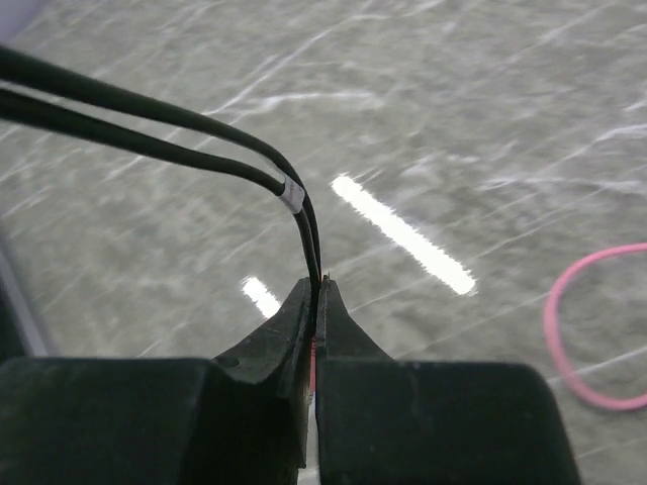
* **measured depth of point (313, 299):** 12.3 cm
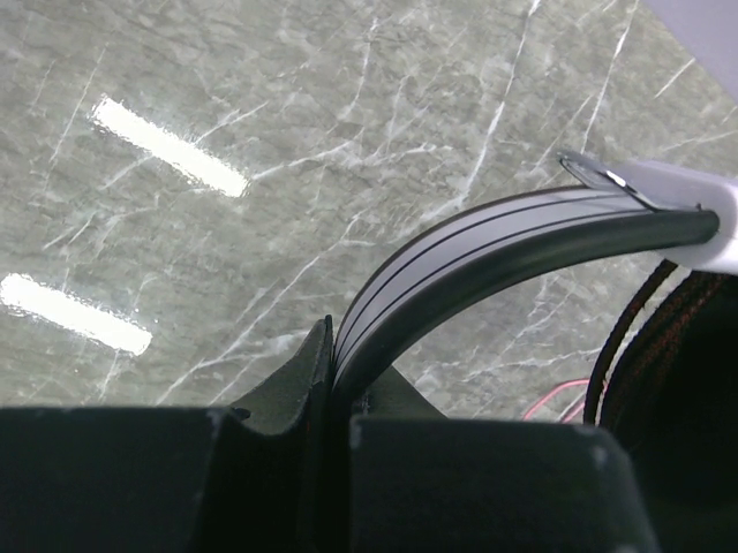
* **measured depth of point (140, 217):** 32.1 cm
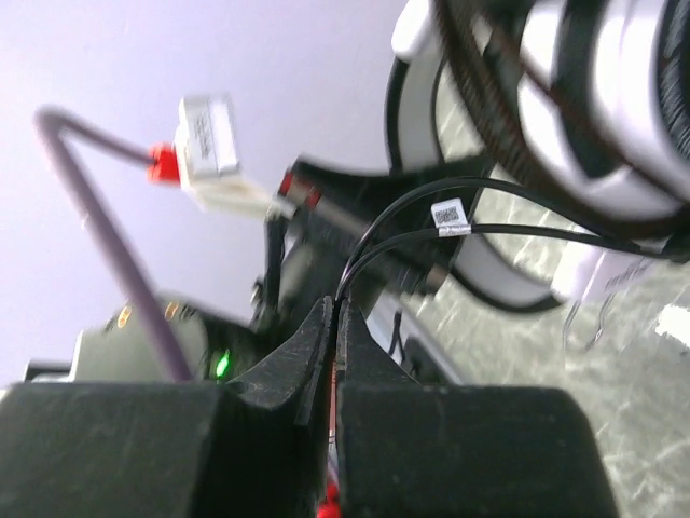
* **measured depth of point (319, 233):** 21.0 cm
